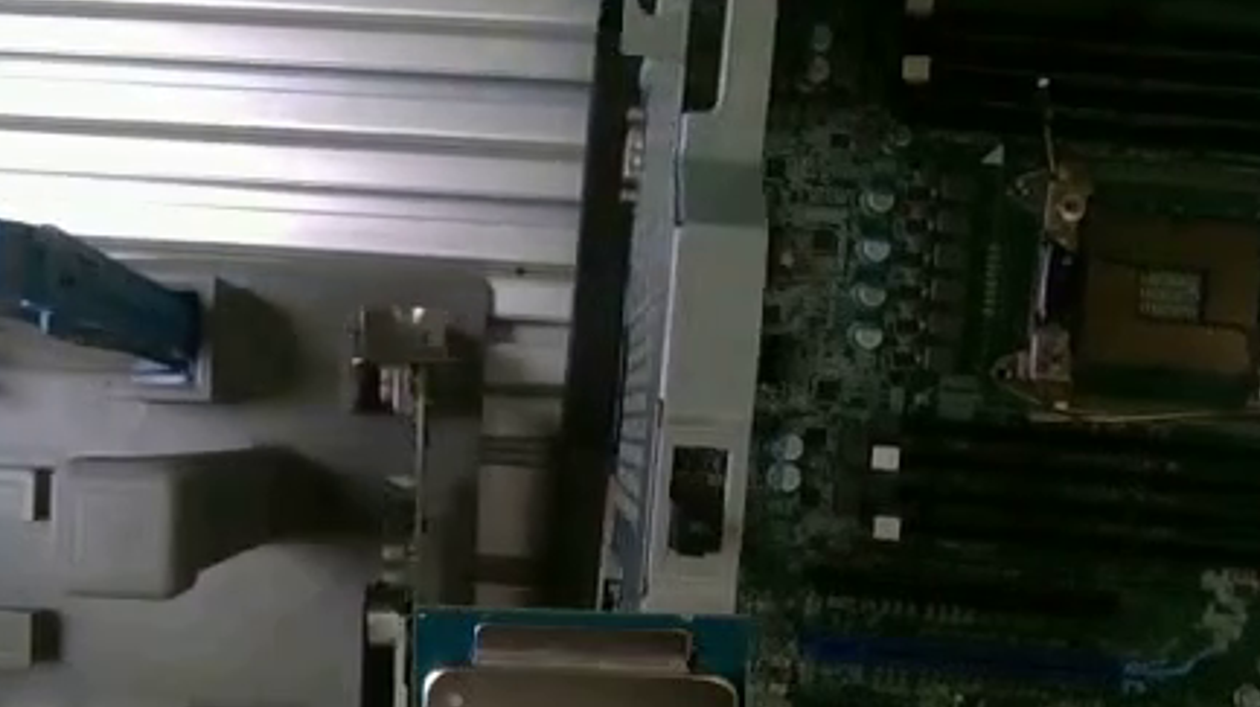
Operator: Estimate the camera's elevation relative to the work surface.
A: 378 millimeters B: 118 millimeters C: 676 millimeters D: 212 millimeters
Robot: A
